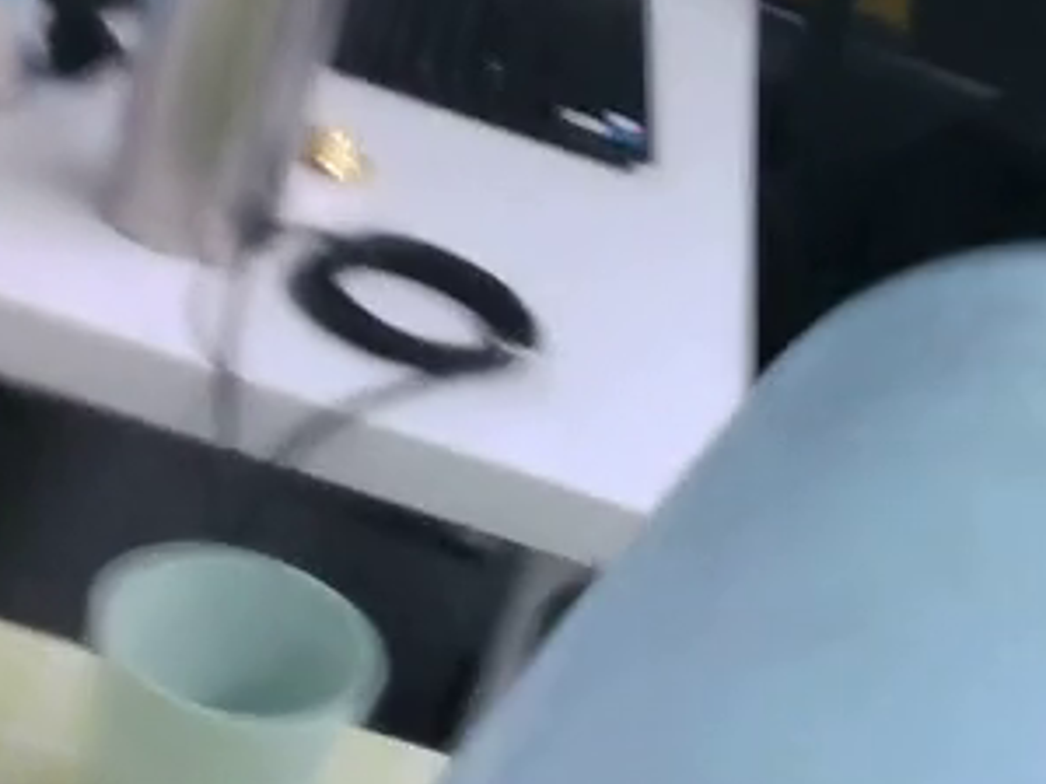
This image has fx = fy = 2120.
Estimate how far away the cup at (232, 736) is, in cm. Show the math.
Physical size ≈ 7.2 cm
Endpoints: (91, 727), (332, 744)
Apparent size = √((332 - 91)² + (744 - 727)²) = 242 px
Distance = focal length · physical size / apparent size = 2120 · 7.2 / 242 = 63.1 cm
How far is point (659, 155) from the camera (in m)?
1.59
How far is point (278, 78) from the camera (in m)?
1.09
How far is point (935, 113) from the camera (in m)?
2.23
